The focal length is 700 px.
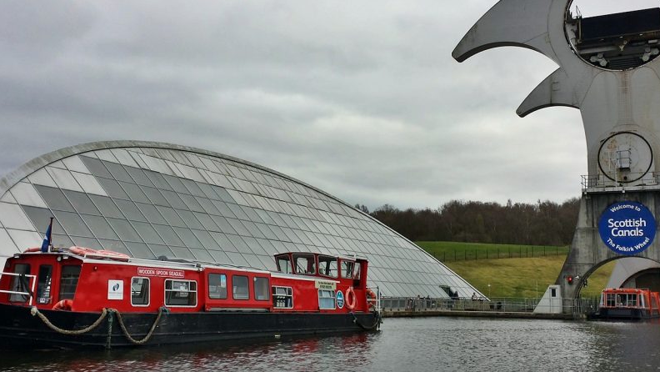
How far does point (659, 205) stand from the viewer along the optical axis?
48467 mm

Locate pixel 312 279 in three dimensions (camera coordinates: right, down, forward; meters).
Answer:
(-0.86, 4.75, 35.85)

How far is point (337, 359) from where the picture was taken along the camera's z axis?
24469mm

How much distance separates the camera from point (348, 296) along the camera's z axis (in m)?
38.7

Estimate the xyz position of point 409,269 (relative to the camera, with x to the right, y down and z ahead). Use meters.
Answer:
(7.29, 7.67, 64.59)

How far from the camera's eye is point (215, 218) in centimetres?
4660

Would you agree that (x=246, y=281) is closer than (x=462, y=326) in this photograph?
Yes

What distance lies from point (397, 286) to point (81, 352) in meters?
37.9

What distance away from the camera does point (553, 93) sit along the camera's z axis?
52647 mm

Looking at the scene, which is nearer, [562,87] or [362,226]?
[562,87]

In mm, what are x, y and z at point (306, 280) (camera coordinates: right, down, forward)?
(-1184, 4722, 35323)

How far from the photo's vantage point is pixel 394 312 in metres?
53.6

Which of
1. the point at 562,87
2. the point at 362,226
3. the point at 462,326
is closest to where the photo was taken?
the point at 462,326

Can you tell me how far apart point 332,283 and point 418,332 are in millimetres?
5338

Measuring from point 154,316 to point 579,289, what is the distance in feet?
118

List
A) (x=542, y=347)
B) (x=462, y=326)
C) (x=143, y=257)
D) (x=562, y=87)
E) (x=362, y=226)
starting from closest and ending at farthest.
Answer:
(x=542, y=347) → (x=143, y=257) → (x=462, y=326) → (x=562, y=87) → (x=362, y=226)

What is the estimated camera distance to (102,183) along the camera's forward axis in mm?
41140

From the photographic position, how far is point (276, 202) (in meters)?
57.4

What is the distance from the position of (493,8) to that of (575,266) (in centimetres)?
2064

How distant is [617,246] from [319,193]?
2829 cm

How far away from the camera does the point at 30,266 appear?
83.6ft

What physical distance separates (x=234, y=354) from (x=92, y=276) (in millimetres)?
5634

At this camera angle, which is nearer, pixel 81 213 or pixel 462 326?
pixel 81 213
